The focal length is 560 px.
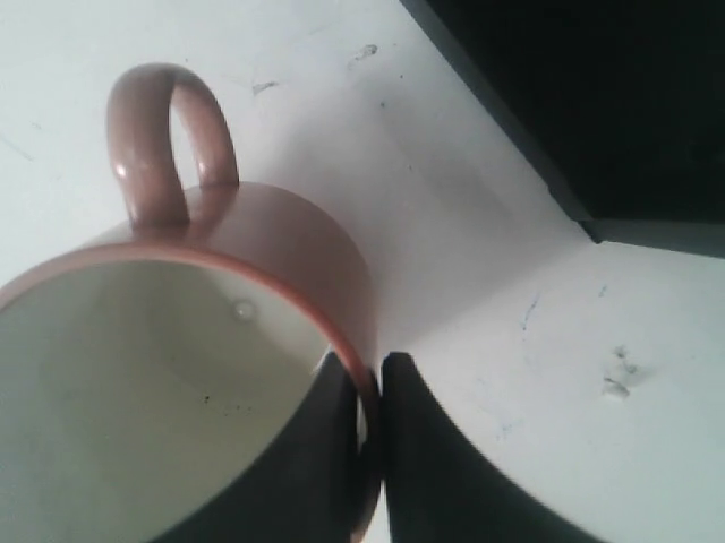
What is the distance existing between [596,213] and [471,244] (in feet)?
0.137

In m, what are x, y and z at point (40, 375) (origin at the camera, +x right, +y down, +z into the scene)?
(-0.070, 0.028, 0.123)

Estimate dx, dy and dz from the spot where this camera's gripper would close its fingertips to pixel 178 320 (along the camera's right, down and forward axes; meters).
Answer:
(-0.054, -0.011, 0.041)

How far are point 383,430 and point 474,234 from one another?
109 mm

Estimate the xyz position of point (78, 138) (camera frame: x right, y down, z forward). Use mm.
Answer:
(-102, -39, 203)

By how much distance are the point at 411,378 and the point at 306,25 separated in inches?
5.53

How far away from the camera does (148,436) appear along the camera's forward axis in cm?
14.3

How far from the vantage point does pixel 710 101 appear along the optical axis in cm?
17.8

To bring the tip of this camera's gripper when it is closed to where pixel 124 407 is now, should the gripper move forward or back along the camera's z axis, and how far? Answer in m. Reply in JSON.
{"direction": "forward", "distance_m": 0.022}

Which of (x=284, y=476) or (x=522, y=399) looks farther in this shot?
(x=522, y=399)

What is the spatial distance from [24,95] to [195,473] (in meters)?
0.152

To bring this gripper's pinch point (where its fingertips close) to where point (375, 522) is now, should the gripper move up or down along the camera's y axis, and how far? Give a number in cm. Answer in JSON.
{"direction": "down", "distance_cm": 6.8}

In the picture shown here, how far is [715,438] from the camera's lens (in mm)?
186

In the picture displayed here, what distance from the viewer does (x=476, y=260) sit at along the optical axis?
0.629 ft

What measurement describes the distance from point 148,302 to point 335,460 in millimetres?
94

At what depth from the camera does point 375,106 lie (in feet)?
0.636

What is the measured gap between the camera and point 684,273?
0.186 metres

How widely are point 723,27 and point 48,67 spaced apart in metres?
0.229

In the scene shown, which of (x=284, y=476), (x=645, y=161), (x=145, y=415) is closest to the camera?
(x=284, y=476)

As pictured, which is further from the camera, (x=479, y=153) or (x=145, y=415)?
(x=479, y=153)

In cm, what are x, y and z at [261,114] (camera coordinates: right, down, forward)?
(-3.5, -4.7, 19.8)

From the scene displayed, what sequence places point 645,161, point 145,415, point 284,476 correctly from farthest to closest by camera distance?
1. point 645,161
2. point 145,415
3. point 284,476

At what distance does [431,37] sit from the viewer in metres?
0.191

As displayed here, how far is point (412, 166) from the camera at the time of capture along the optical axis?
19.3 centimetres

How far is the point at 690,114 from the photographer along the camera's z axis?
0.585ft

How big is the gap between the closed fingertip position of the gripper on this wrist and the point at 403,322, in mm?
76
